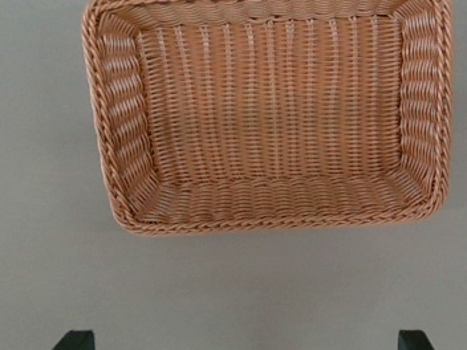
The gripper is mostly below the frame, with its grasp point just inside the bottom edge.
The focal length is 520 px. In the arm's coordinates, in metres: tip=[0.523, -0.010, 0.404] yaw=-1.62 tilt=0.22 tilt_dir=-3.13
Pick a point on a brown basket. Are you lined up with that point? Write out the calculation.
Brown basket: pixel (435, 102)
Spot straight below the gripper: (264, 93)
Error right in the picture ≈ 0.168 m
Error up in the picture ≈ -0.003 m
Picture right, in the arm's axes = (cos(yaw), sin(yaw)) = (cos(-1.62), sin(-1.62)) = (-0.049, -0.999)
Picture up, in the arm's axes = (-sin(yaw), cos(yaw)) = (0.999, -0.049)
Move = error right × picture right + error up × picture up = 0.168 × (-0.049, -0.999) + (-0.003) × (0.999, -0.049) = (-0.011, -0.168) m
New position = tip + move = (0.523, -0.010) + (-0.011, -0.168) = (0.512, -0.178) m
Distance to move = √((-0.011)² + (-0.168)²) = 0.168 m
Lined up (within 0.02 m)? 0.168 ≥ 0.02, so no
